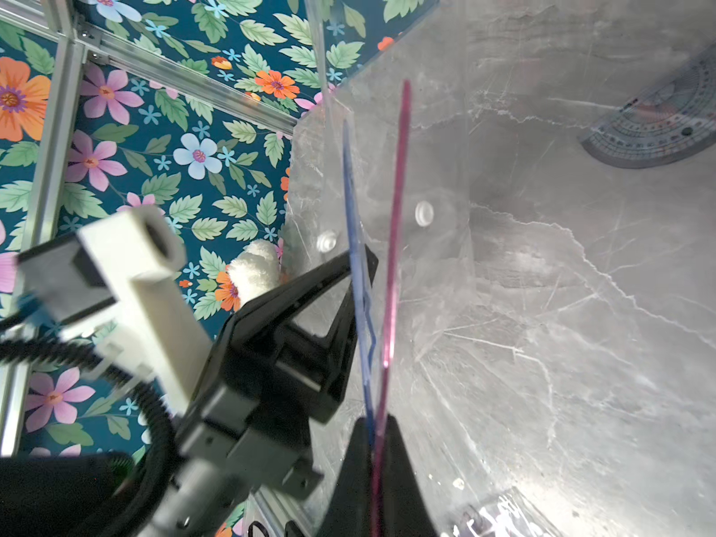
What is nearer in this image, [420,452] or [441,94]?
[420,452]

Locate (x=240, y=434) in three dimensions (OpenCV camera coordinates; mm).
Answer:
(-46, 60, 121)

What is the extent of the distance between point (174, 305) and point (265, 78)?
0.598m

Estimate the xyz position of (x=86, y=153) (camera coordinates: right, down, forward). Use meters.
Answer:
(-0.480, -0.190, 0.543)

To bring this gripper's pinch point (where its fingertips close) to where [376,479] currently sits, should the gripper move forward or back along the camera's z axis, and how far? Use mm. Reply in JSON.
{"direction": "back", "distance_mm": 25}

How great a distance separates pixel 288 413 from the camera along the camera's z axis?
14.1cm

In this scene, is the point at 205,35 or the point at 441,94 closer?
the point at 441,94

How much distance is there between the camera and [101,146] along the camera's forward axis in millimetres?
555

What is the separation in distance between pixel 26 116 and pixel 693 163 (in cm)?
82.8

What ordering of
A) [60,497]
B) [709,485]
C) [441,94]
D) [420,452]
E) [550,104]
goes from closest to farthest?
[60,497]
[709,485]
[550,104]
[420,452]
[441,94]

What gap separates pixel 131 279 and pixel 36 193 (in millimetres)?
556

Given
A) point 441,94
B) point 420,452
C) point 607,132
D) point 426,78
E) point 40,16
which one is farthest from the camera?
point 40,16

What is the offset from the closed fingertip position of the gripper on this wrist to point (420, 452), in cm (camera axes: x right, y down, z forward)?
(6.6, 14.1, 23.9)

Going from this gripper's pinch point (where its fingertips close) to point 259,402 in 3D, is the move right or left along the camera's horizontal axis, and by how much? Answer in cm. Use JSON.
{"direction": "left", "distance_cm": 4.6}

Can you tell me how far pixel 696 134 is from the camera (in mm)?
185

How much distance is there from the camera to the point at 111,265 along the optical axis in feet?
0.389

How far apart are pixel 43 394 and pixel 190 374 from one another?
2.002 feet

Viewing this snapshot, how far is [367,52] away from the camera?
500mm

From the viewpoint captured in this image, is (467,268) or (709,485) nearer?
(709,485)

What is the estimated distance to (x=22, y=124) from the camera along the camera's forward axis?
49.4 centimetres

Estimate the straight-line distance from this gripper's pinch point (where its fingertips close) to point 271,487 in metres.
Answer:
0.063

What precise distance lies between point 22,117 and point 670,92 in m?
0.815

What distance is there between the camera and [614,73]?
0.223 metres

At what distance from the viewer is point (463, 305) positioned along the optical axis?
309 millimetres

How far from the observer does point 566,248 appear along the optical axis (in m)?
0.239

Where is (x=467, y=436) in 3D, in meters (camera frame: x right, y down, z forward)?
(0.108, 0.152, 0.292)

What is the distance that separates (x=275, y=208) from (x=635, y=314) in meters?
0.704
